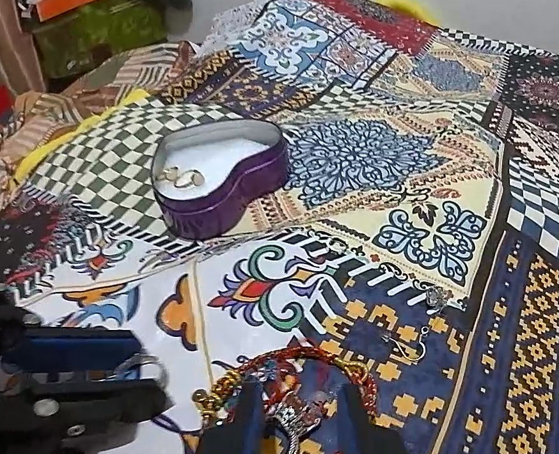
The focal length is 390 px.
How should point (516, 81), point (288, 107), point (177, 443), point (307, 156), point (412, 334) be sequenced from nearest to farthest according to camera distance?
1. point (177, 443)
2. point (412, 334)
3. point (307, 156)
4. point (288, 107)
5. point (516, 81)

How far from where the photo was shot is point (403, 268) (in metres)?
0.186

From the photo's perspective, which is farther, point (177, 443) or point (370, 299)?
point (370, 299)

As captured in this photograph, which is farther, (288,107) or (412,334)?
(288,107)

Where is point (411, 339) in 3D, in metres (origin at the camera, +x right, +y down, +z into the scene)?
(0.056, 0.046, 0.155)

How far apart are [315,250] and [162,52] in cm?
103.0

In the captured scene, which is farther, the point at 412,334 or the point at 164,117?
the point at 164,117

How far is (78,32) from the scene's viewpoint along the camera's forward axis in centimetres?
128.3

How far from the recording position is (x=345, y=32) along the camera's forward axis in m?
0.564

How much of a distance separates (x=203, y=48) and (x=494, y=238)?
56.5cm

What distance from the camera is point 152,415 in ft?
0.419

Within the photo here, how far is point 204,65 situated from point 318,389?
46.1 centimetres

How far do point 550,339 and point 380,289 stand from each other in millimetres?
94

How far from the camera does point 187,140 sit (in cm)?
30.8

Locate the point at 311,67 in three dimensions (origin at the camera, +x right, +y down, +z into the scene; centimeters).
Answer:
(4.1, -22.4, 51.9)

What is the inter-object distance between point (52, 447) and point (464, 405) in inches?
5.74

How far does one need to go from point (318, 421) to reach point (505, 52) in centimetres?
73.9

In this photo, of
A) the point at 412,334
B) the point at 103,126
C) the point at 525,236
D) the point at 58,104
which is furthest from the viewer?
the point at 58,104

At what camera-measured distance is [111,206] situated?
11.83 inches

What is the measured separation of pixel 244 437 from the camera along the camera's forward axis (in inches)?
3.31

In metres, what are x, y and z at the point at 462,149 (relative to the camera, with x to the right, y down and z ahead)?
(0.133, -0.062, 0.269)

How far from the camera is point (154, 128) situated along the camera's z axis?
372mm

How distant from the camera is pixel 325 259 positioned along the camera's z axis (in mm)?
186
